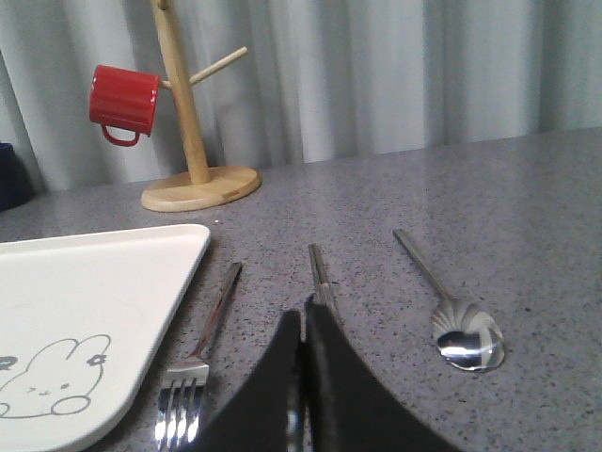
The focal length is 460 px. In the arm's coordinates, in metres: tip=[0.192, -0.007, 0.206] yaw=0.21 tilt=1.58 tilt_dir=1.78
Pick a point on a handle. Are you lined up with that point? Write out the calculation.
Handle: at (224, 296)
Going straight down, the gripper lands: below the picture
Offset right in the picture ~ -0.071 m
Offset up in the picture ~ 0.198 m
Picture right, in the arm's axes = (cos(yaw), sin(yaw)) = (cos(0.21), sin(0.21)) = (0.978, 0.208)
Picture up, in the arm's axes = (-sin(yaw), cos(yaw)) = (-0.208, 0.978)
Move = offset right * picture right + offset up * picture up = -0.071 * (0.978, 0.208) + 0.198 * (-0.208, 0.978) = (-0.111, 0.179) m
New position = tip + move = (0.192, -0.007) + (-0.111, 0.179) = (0.081, 0.172) m
Distance to move = sqrt((-0.111)**2 + 0.179**2) = 0.211 m
Lined up (within 0.02 m)? 0.211 >= 0.02, so no
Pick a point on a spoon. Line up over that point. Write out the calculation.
Spoon: at (467, 333)
Going straight down, the gripper lands: below the picture
Offset right in the picture ~ 0.078 m
Offset up in the picture ~ 0.122 m
Picture right, in the arm's axes = (cos(yaw), sin(yaw)) = (cos(0.21), sin(0.21)) = (0.978, 0.208)
Picture up, in the arm's axes = (-sin(yaw), cos(yaw)) = (-0.208, 0.978)
Move = offset right * picture right + offset up * picture up = 0.078 * (0.978, 0.208) + 0.122 * (-0.208, 0.978) = (0.051, 0.136) m
New position = tip + move = (0.192, -0.007) + (0.051, 0.136) = (0.243, 0.129) m
Distance to move = sqrt(0.051**2 + 0.136**2) = 0.145 m
Already lined up (within 0.02 m)? 0.145 >= 0.02, so no
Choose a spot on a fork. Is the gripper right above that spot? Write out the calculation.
Fork: at (184, 379)
Going straight down, the gripper lands: below the picture
Offset right in the picture ~ -0.076 m
Offset up in the picture ~ 0.101 m
Picture right, in the arm's axes = (cos(yaw), sin(yaw)) = (cos(0.21), sin(0.21)) = (0.978, 0.208)
Picture up, in the arm's axes = (-sin(yaw), cos(yaw)) = (-0.208, 0.978)
Move = offset right * picture right + offset up * picture up = -0.076 * (0.978, 0.208) + 0.101 * (-0.208, 0.978) = (-0.095, 0.083) m
New position = tip + move = (0.192, -0.007) + (-0.095, 0.083) = (0.097, 0.076) m
Distance to move = sqrt((-0.095)**2 + 0.083**2) = 0.126 m
Lined up (within 0.02 m)? 0.126 >= 0.02, so no
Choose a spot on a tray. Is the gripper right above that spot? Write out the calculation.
Tray: at (90, 300)
Going straight down, the gripper lands: below the picture
Offset right in the picture ~ -0.177 m
Offset up in the picture ~ 0.212 m
Picture right, in the arm's axes = (cos(yaw), sin(yaw)) = (cos(0.21), sin(0.21)) = (0.978, 0.208)
Picture up, in the arm's axes = (-sin(yaw), cos(yaw)) = (-0.208, 0.978)
Move = offset right * picture right + offset up * picture up = -0.177 * (0.978, 0.208) + 0.212 * (-0.208, 0.978) = (-0.217, 0.171) m
New position = tip + move = (0.192, -0.007) + (-0.217, 0.171) = (-0.025, 0.164) m
Distance to move = sqrt((-0.217)**2 + 0.171**2) = 0.276 m
Lined up (within 0.02 m)? 0.276 >= 0.02, so no
